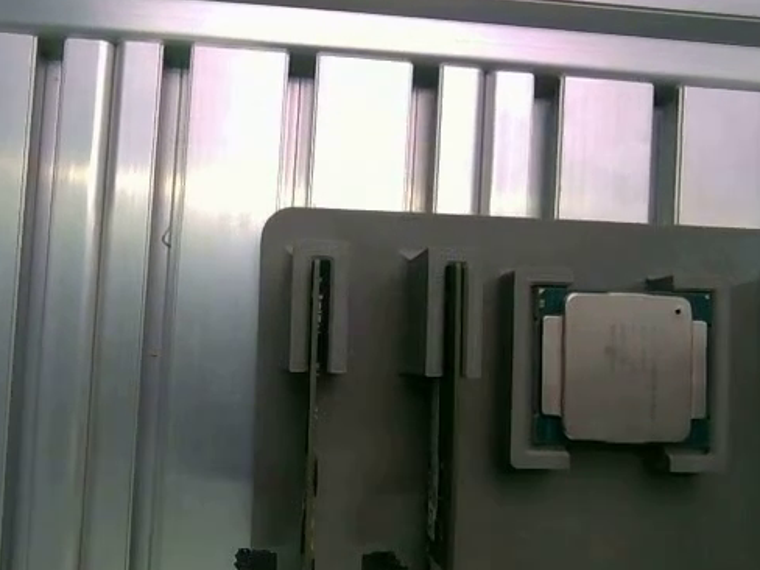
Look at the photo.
[INFO] the square silver processor chip at (x=628, y=341) real width (millimetres): 38
[INFO] 3D distance between the grey holder block at (x=520, y=281) and the square silver processor chip at (x=628, y=341) (millimetres): 35
[INFO] the grey holder block at (x=520, y=281) camera range (millimetres): 177
